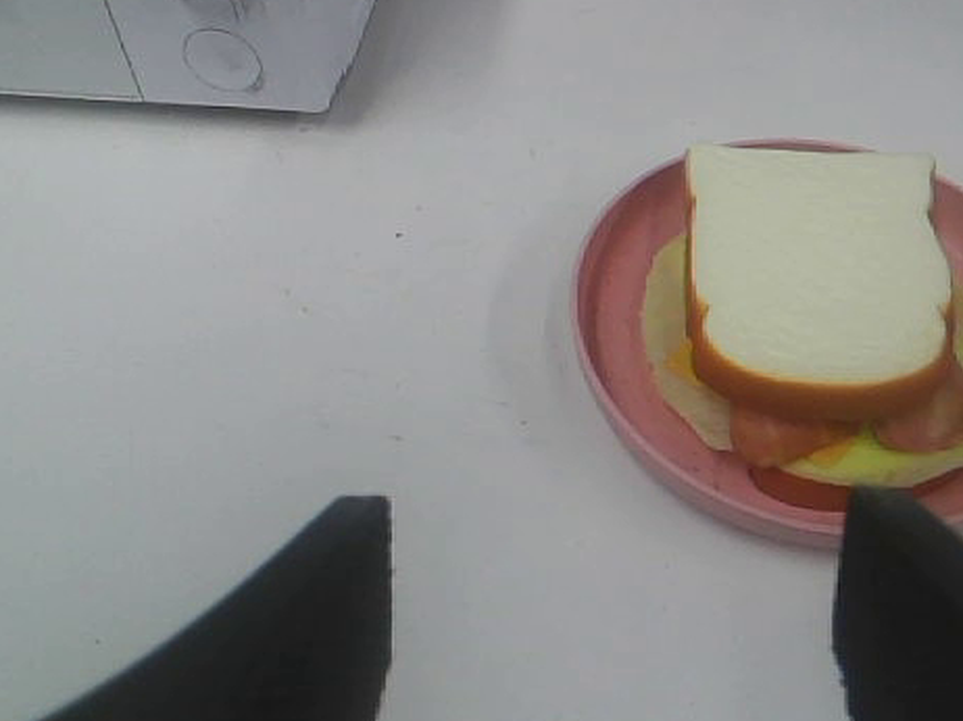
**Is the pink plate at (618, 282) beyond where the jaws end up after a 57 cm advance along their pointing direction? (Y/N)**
N

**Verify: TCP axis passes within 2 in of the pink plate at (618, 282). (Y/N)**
N

